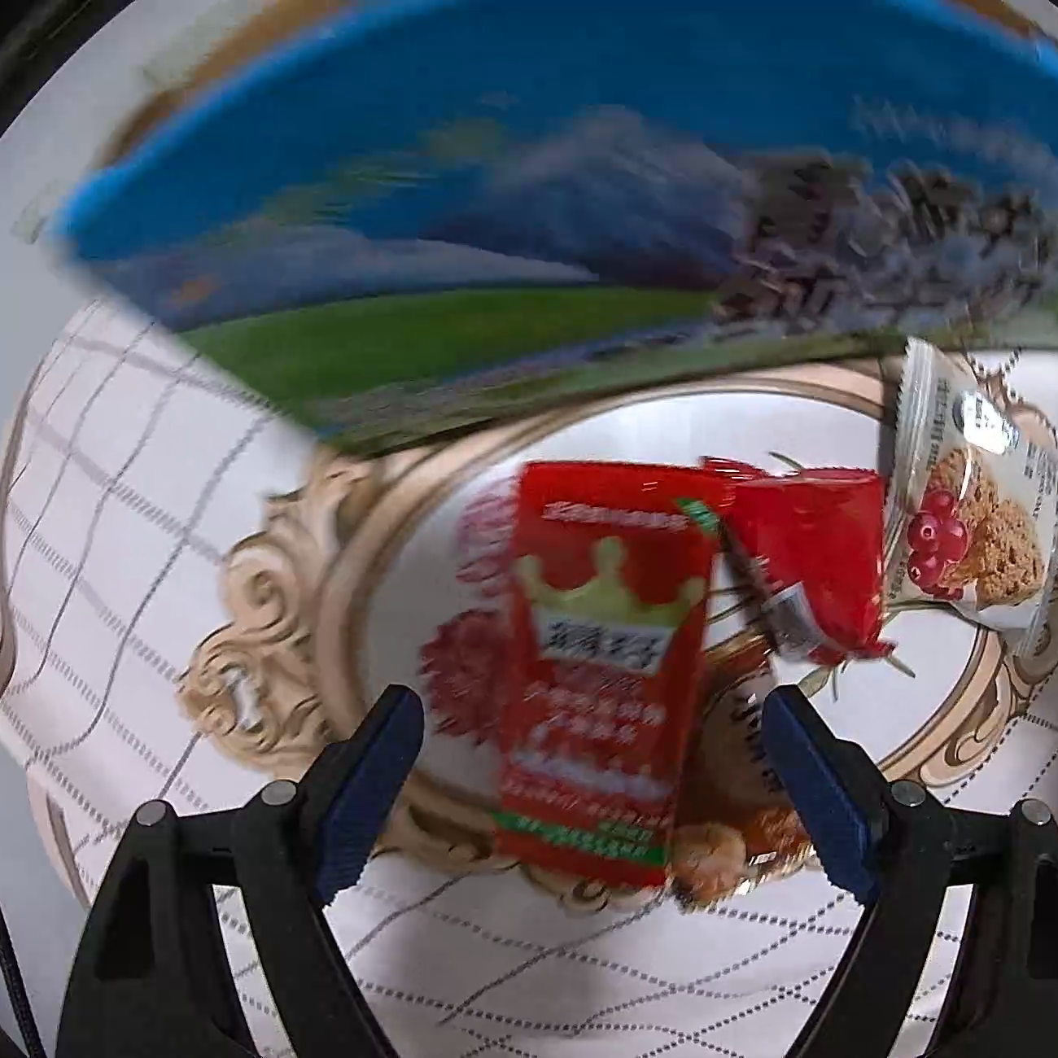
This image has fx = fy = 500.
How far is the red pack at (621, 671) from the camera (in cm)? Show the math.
Real size ~ 5.2 cm
Opposite edges: (514, 654), (697, 683)
Apparent size = sqrt((697 - 514)**2 + (683 - 654)**2) = 185 px
Depth = focal length * real size / apparent size = 500 * 5.2 / 185 = 14.1 cm
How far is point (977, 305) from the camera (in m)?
0.11
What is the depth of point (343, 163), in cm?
5.0
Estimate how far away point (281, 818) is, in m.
0.06
